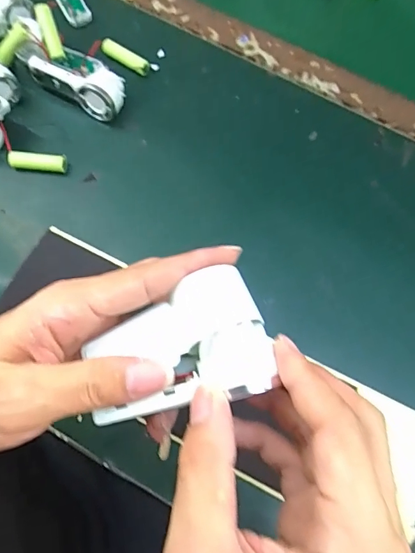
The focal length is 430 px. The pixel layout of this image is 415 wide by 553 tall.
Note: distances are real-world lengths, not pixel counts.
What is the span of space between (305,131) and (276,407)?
0.31 meters

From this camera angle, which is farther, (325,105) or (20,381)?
(325,105)

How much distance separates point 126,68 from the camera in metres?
0.43

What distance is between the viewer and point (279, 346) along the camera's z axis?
0.645ft

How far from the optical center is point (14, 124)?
1.360 ft

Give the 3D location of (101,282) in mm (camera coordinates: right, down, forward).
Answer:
(-51, 3, 203)

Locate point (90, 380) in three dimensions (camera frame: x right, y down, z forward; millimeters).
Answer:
(-52, 46, 192)

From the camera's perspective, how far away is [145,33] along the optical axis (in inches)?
17.76

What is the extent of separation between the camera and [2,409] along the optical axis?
18.2 cm

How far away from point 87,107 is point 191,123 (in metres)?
0.11

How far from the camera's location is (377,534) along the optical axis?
14.2 cm

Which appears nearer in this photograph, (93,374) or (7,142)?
(93,374)

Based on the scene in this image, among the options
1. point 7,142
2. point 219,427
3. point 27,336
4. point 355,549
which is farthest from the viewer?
point 7,142

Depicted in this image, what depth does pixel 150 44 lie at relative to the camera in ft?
1.46

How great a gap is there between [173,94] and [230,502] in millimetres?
395

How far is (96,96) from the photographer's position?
1.318 ft

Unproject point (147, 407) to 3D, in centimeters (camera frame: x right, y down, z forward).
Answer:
(-2.8, 6.0, 20.2)

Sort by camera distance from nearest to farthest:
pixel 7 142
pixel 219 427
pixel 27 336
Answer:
pixel 219 427 < pixel 27 336 < pixel 7 142

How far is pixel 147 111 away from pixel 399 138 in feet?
0.85

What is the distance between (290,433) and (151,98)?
0.36 meters

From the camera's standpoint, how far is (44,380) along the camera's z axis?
18.8cm

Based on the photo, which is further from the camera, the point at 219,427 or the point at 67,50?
the point at 67,50

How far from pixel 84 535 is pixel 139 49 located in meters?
0.50
